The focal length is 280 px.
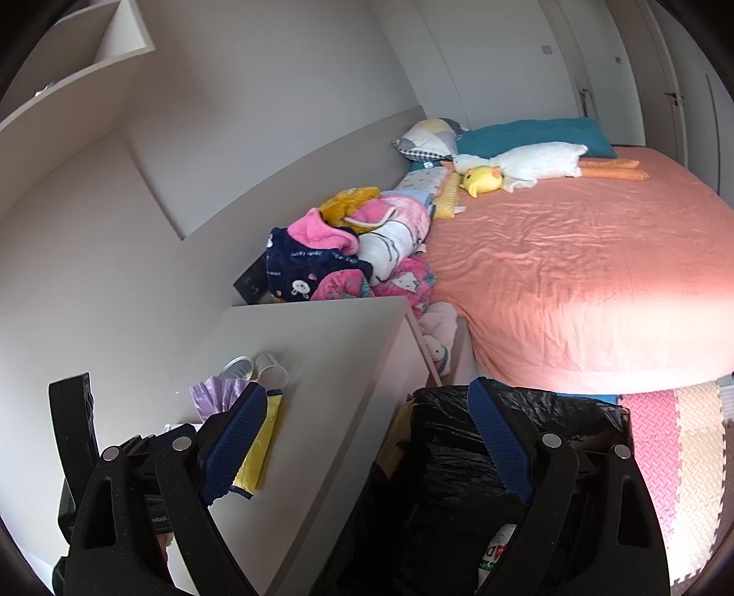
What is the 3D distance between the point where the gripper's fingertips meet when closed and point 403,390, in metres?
0.291

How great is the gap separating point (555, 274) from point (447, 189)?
794 millimetres

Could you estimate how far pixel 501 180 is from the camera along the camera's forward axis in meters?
1.159

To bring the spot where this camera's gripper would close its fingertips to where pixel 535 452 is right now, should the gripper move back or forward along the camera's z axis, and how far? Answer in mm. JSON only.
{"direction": "back", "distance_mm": 60}

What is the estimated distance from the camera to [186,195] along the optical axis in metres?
0.553

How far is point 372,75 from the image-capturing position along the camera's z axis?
1.395 meters

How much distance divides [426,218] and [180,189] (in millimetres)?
835

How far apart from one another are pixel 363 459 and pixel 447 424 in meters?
0.155

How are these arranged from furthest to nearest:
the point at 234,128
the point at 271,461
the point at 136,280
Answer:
the point at 234,128, the point at 136,280, the point at 271,461

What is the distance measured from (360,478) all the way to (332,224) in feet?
2.136

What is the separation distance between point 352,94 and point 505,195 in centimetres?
95.4

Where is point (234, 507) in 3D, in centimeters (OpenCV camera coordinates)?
(-15.9, 23.7, 24.5)

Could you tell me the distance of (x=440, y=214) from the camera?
3.833 feet

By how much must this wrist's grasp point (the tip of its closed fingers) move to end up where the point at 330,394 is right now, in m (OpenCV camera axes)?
(-0.047, 0.068, 0.203)

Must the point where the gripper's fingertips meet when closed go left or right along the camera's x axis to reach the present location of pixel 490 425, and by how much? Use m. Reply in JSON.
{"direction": "right", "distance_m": 0.046}

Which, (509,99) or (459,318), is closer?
(459,318)

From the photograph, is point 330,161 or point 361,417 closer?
point 361,417

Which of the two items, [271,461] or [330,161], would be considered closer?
[271,461]

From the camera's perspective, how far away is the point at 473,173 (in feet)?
3.936

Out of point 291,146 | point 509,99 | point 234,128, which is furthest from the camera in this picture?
point 509,99

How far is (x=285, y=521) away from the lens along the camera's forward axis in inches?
8.58

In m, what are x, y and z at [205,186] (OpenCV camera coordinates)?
(-0.426, -0.321, 0.599)

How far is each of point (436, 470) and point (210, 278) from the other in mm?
658

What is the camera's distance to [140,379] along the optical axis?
45.5cm

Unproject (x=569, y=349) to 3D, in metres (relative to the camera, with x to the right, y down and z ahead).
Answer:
(0.579, 0.116, 0.652)

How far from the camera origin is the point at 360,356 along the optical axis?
14.20 inches

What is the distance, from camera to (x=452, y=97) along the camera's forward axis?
2021 mm
